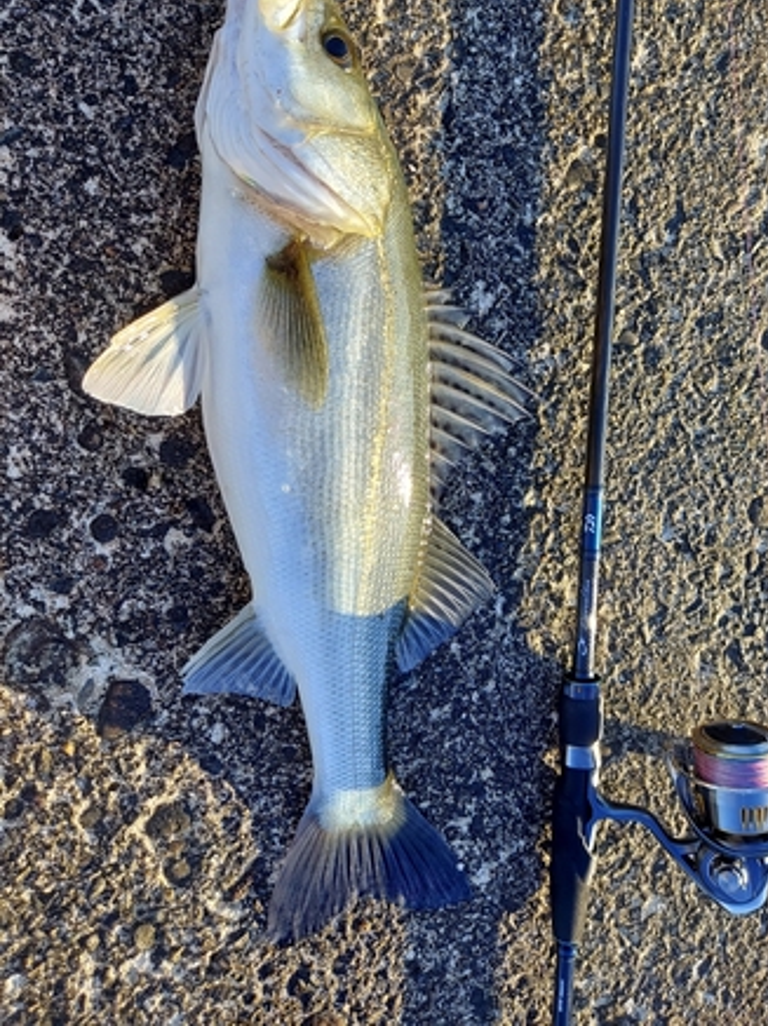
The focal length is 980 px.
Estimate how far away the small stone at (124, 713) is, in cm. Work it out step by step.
Edge pixels: (115, 679), (115, 739)
Real size ≈ 3.2 cm
Size in pixels = 739 − 679 = 60 px
Distance = focal length × real size ÷ size in pixels = 980 × 3.2 ÷ 60 = 52.3 cm
